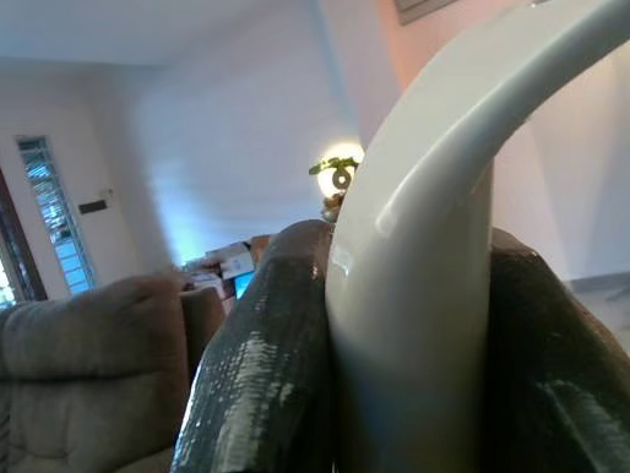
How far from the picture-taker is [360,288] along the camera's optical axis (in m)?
0.058

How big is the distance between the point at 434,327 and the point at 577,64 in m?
0.036

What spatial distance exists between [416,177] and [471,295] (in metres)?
0.016

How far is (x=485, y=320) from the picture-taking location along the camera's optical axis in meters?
0.062

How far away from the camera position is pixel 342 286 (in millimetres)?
60

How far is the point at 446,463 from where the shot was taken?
0.065 meters

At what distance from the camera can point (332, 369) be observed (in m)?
0.063

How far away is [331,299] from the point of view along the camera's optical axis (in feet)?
0.205

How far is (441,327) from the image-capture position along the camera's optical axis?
0.058 meters

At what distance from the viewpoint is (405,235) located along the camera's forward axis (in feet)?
0.181

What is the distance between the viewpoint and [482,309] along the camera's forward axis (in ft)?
0.199

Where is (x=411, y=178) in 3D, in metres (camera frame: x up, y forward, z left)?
(0.006, 0.055, -0.011)

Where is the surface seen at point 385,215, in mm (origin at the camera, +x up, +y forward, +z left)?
(2, 56, -8)

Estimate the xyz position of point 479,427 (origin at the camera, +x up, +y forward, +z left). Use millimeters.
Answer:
(-25, 65, -21)
